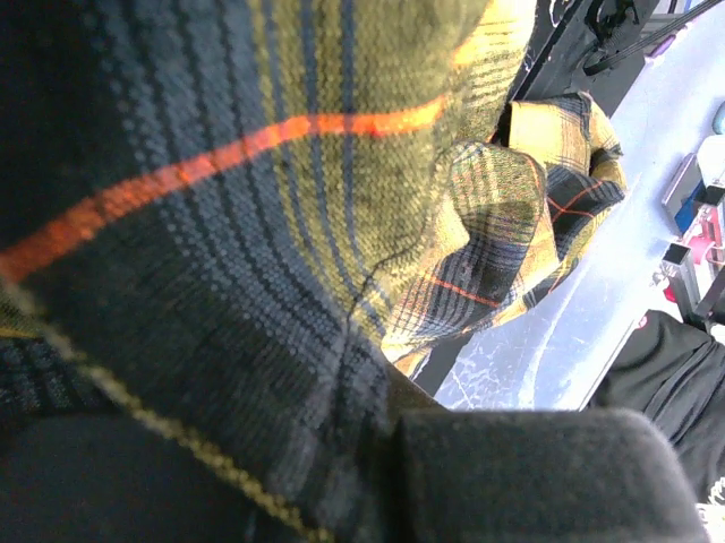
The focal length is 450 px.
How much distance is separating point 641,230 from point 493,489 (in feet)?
2.203

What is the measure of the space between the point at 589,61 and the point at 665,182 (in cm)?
29.4

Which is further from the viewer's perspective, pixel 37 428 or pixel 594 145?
pixel 594 145

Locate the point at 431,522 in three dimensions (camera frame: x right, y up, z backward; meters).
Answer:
(0.005, -0.016, -0.029)

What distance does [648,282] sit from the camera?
0.686m

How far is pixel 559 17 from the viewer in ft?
1.065

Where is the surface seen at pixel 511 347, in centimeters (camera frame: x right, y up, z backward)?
(17.5, -8.2, -49.4)

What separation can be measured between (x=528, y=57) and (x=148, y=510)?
0.369 m

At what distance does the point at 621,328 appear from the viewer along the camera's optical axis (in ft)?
2.301

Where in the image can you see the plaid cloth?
(227, 203)

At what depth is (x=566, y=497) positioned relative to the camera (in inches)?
1.18

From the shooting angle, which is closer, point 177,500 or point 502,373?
point 177,500

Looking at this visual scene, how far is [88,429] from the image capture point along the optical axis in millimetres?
34

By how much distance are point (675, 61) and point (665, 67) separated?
0.064ft

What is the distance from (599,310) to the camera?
0.612 metres

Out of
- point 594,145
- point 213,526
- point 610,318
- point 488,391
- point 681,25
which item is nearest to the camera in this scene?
point 213,526

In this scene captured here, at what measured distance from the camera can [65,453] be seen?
0.032 metres

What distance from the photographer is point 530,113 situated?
298mm
